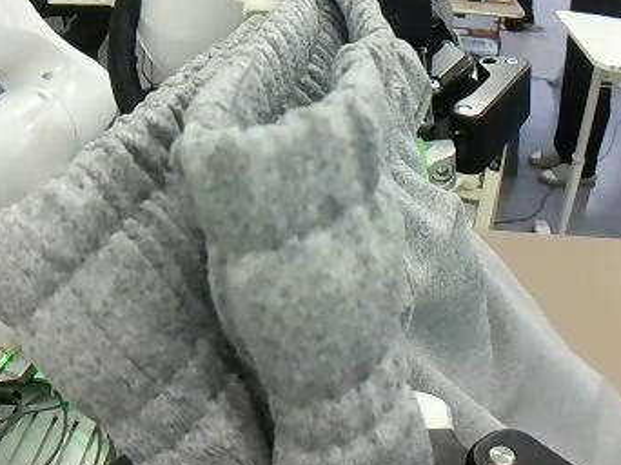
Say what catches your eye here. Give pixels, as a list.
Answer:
- waistband (289, 320)

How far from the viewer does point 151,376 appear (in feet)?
0.270

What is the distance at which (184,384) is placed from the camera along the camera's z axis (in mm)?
84

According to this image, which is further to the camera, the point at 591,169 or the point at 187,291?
the point at 591,169

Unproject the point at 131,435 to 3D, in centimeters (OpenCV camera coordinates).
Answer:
(-2.4, 2.7, 8.3)

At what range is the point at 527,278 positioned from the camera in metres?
0.820

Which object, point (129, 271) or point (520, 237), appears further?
point (520, 237)

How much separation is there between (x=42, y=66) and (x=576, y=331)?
2.274 feet

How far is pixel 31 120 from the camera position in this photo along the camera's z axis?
2.097 ft

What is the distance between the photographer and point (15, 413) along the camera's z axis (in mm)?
762

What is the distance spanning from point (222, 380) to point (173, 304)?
12mm

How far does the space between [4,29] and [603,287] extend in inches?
31.64

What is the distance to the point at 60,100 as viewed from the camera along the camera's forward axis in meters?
0.676

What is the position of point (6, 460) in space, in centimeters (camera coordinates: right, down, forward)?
(-37.0, 28.3, 71.3)

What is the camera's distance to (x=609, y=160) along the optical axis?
314.3 cm

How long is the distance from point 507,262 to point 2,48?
687 mm

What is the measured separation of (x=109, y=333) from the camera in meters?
0.080

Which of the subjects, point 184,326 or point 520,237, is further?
point 520,237
